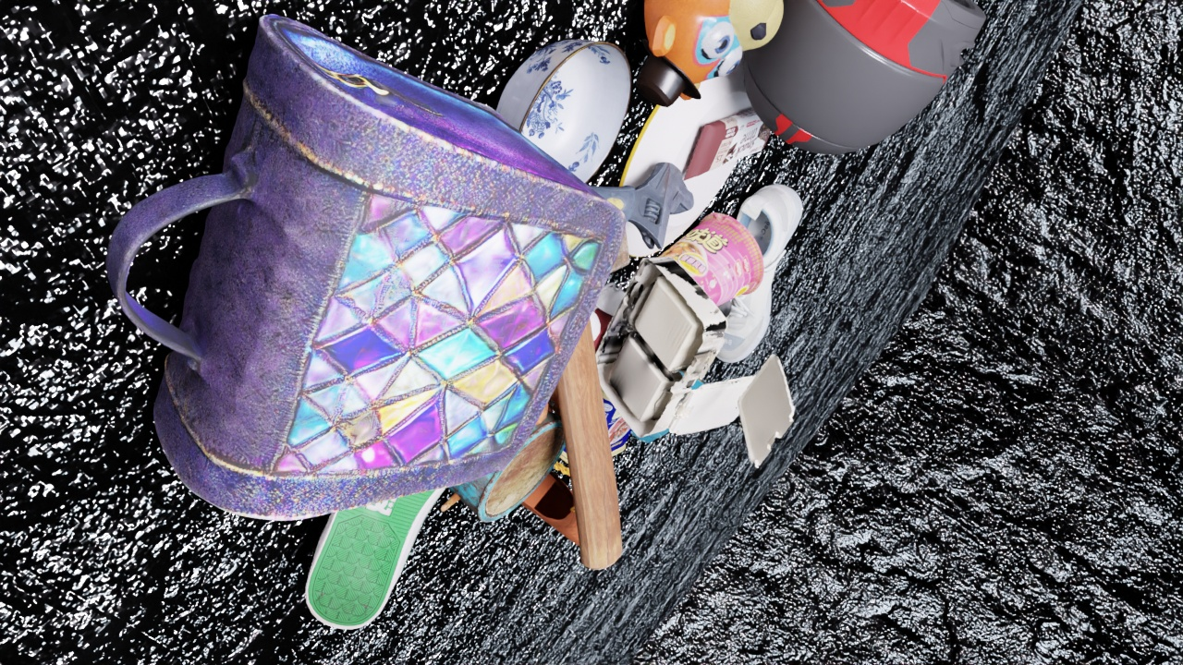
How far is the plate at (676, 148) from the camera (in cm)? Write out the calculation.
Edges: (737, 68), (642, 256)
Physical span ≈ 20.0 cm
Span in the image = √((737 − 642)² + (256 − 68)²) = 211 px
Focal length ≈ 850 px
Depth = focal length × physical span ÷ span in the image = 850 × 20.0 ÷ 211 = 80.6 cm
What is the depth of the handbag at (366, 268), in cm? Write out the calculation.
Edges: (445, 91), (232, 513)
Physical span ≈ 23.6 cm
Span in the image = √((445 − 232)² + (513 − 91)²) = 473 px
Depth = focal length × physical span ÷ span in the image = 850 × 23.6 ÷ 473 = 42.4 cm
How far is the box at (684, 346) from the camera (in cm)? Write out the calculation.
Edges: (616, 312), (769, 454)
Physical span ≈ 18.2 cm
Span in the image = √((769 − 616)² + (454 − 312)²) = 209 px
Depth = focal length × physical span ÷ span in the image = 850 × 18.2 ÷ 209 = 74.0 cm
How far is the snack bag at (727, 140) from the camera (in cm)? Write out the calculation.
Edges: (686, 163), (771, 132)
Physical span ≈ 8.6 cm
Span in the image = √((771 − 686)² + (163 − 132)²) = 90 px
Depth = focal length × physical span ÷ span in the image = 850 × 8.6 ÷ 90 = 81.2 cm
